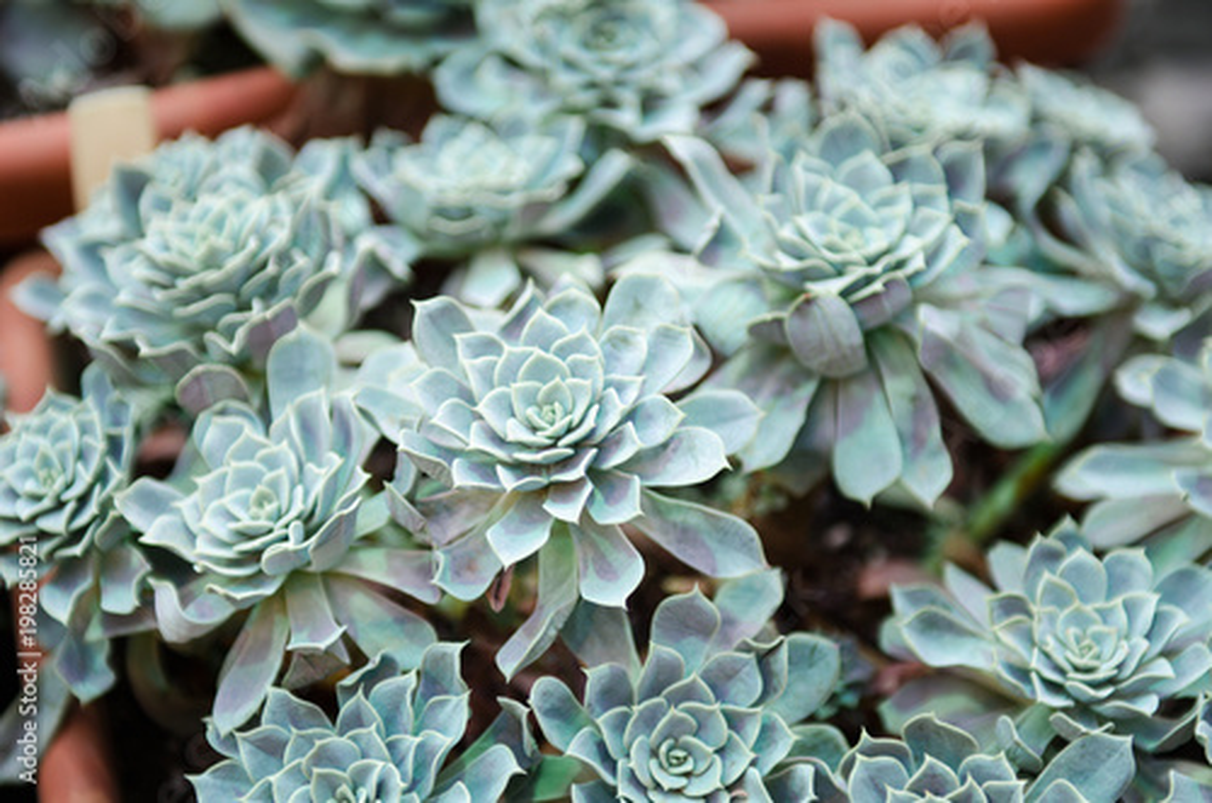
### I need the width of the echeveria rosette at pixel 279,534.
8.7 cm

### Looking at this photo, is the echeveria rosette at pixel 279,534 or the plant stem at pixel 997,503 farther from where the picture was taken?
the plant stem

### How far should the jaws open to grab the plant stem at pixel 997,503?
1.1 cm

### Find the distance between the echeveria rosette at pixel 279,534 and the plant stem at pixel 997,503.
24.2 cm

